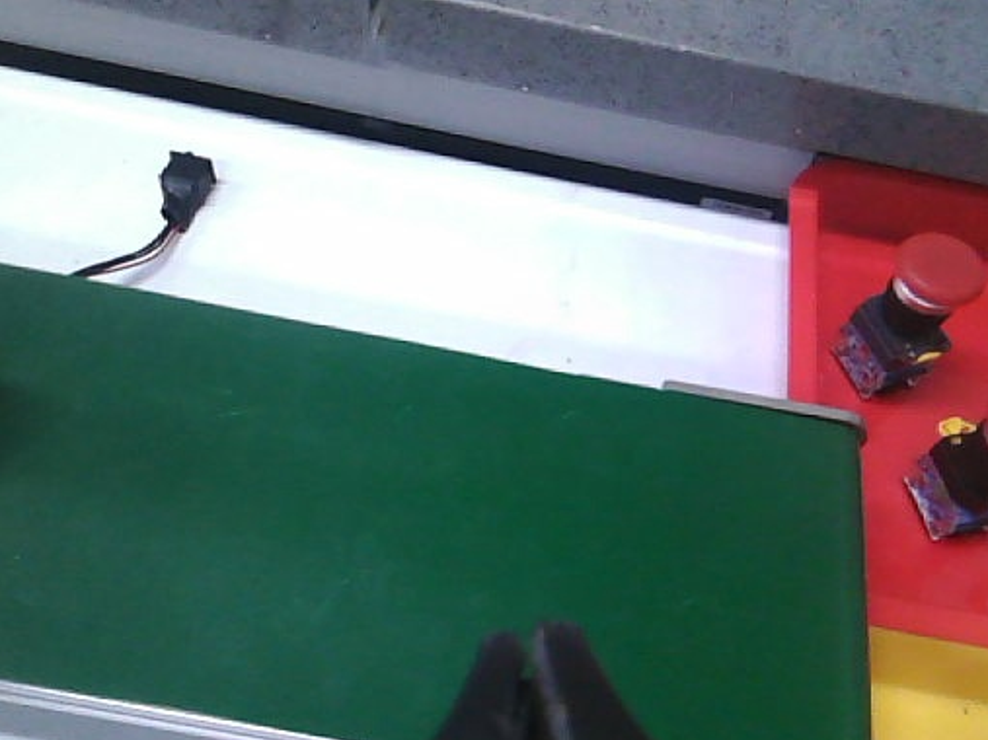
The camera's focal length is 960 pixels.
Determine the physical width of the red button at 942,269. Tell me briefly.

Maybe 3.5 centimetres.

